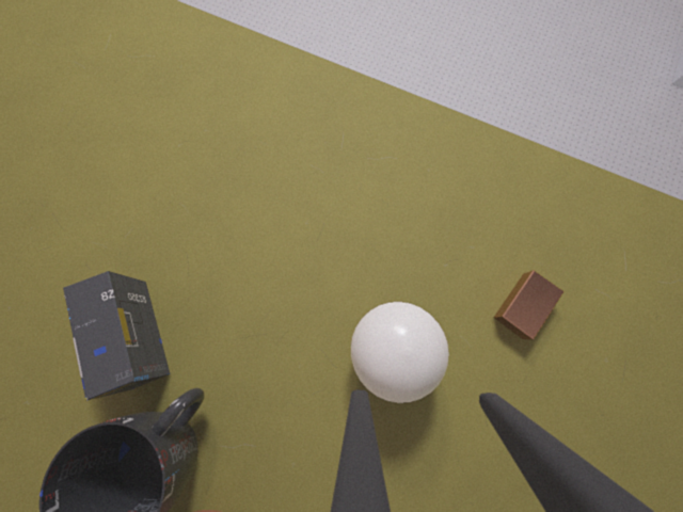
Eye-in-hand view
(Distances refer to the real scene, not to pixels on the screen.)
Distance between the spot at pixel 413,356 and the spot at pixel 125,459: 0.247 metres
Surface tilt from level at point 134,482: 0 degrees
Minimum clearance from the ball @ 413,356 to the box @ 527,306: 0.060 metres
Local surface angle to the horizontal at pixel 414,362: 12 degrees
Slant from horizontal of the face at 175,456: 88 degrees
